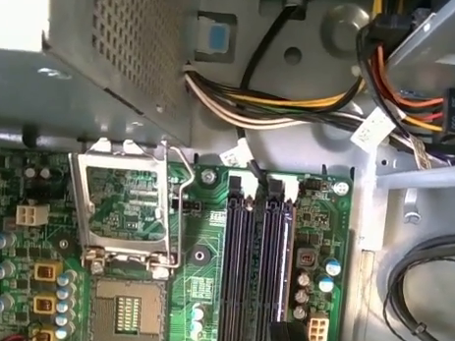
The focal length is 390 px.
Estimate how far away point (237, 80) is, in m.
0.213
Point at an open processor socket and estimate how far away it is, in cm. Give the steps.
Position in the image: (127, 317)
Opposite edges: (93, 314), (164, 318)
Size in the image = sqrt((164 - 93)**2 + (318 - 314)**2) = 71 px
True size ~ 3.9 cm
Depth = focal length * true size / size in the image = 390 * 3.9 / 71 = 21.4 cm
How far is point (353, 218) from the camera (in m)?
0.222
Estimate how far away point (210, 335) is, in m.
0.217
